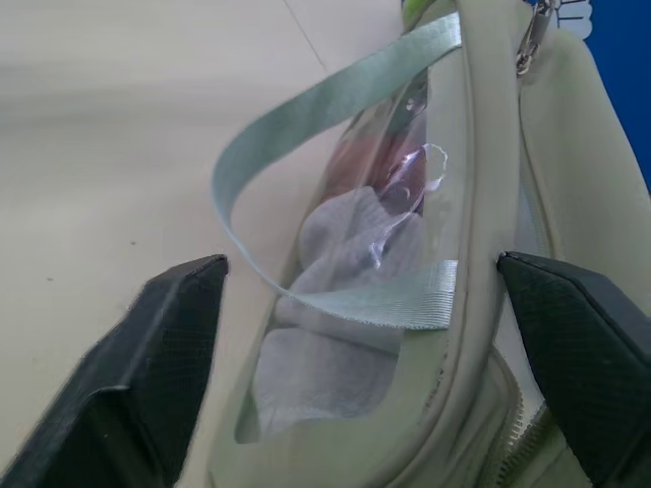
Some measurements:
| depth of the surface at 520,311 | 8.5 centimetres |
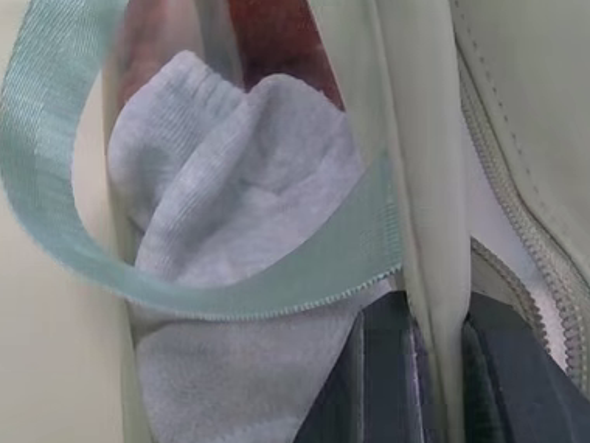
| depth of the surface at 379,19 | 9.2 centimetres |
